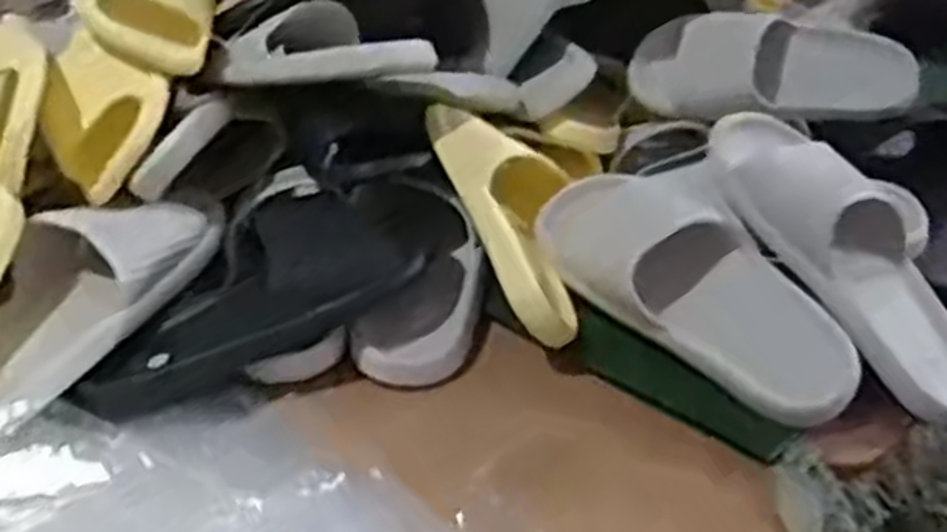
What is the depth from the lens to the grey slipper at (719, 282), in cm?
77.7
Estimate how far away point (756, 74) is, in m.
0.939
